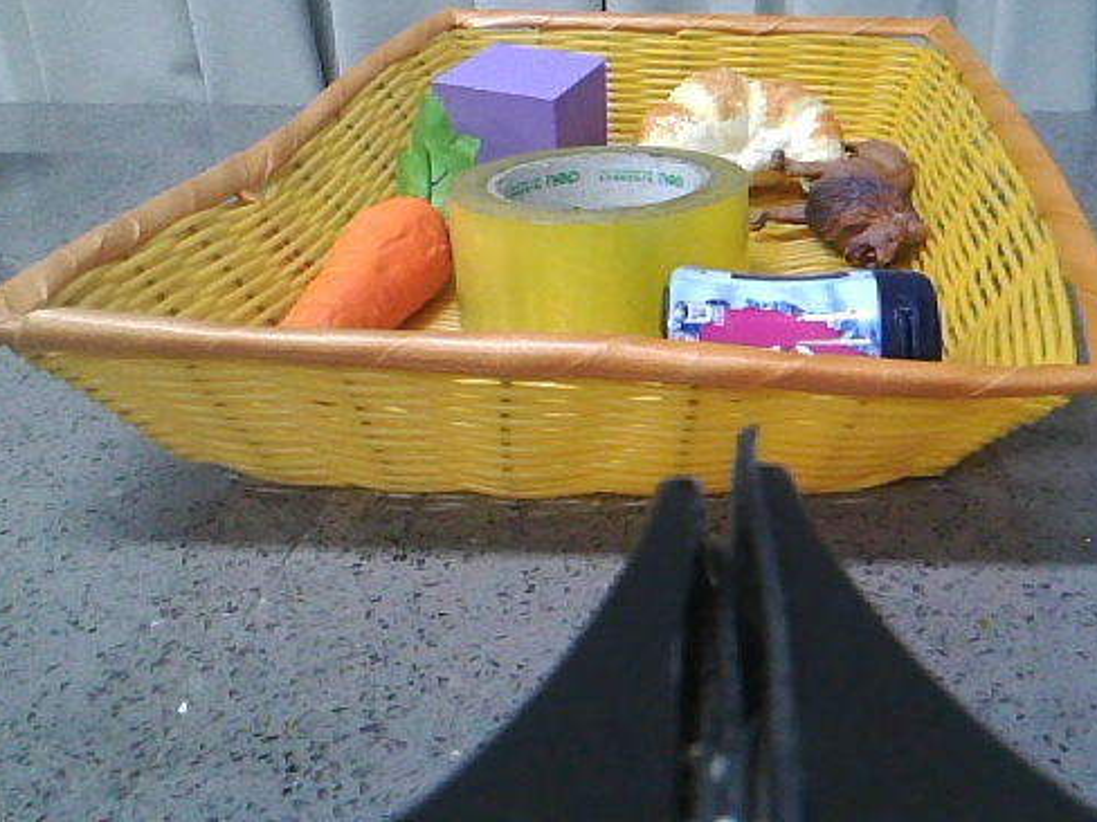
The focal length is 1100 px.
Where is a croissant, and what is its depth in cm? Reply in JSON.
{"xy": [736, 117], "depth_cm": 51.0}
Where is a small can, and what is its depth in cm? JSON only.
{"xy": [803, 313], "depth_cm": 31.1}
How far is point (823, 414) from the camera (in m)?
0.269
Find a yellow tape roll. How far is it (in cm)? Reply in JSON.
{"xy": [594, 239], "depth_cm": 35.9}
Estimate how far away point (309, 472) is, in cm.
30.1
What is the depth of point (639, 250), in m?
0.363
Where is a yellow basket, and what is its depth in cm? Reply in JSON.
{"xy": [558, 407], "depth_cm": 26.8}
